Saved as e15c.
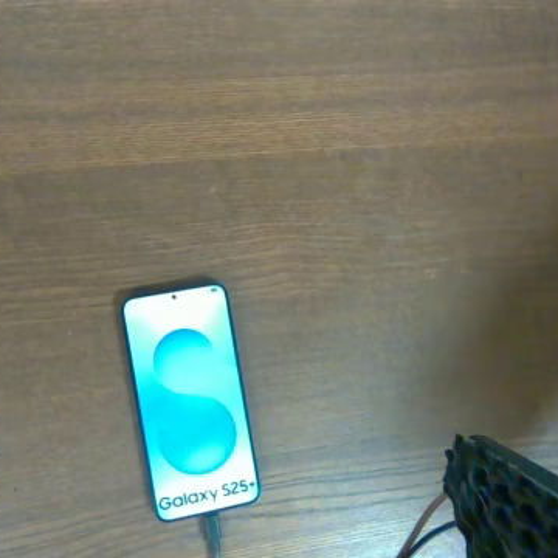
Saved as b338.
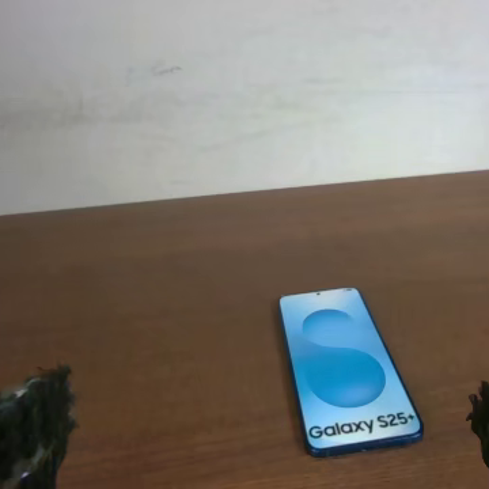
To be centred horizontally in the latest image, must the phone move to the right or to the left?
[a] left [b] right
a
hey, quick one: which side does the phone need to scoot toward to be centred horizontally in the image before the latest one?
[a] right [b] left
a
